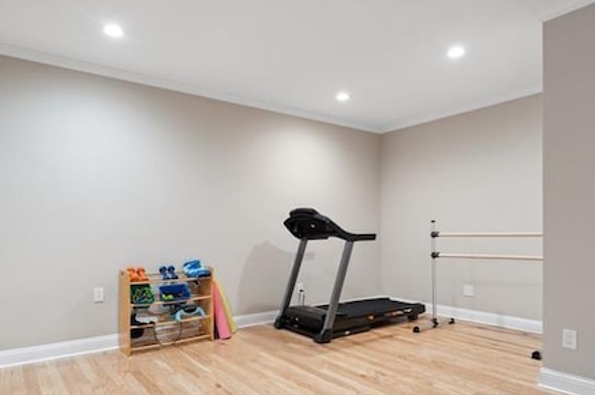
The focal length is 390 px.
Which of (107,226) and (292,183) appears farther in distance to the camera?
(292,183)

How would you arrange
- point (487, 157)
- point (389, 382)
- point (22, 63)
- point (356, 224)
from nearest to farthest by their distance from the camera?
1. point (389, 382)
2. point (22, 63)
3. point (487, 157)
4. point (356, 224)

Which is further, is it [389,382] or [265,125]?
[265,125]

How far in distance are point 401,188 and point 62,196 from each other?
404 centimetres

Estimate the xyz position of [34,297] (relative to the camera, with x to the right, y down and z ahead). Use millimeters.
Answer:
(-2141, 824, 3156)

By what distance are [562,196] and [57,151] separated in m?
3.87

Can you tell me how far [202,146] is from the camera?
4216 mm

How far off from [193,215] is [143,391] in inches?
75.7

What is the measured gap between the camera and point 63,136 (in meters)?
3.43

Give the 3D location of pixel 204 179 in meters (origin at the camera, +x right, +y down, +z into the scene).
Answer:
(-0.98, -0.18, 4.19)

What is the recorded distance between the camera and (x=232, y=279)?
426 cm

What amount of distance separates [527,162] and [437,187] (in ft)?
3.55

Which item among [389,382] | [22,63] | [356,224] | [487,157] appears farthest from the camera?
[356,224]

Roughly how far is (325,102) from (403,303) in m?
2.59

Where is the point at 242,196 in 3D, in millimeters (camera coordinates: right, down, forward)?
(-620, 5, 4447)

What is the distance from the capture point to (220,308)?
152 inches

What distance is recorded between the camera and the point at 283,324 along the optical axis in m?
4.18

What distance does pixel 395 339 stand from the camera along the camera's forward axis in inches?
147

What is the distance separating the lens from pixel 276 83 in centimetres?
412

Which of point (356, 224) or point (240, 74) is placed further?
point (356, 224)

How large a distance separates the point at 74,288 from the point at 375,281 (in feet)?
12.6

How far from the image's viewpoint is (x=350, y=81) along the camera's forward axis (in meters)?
4.05

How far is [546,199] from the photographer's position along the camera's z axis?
8.75ft
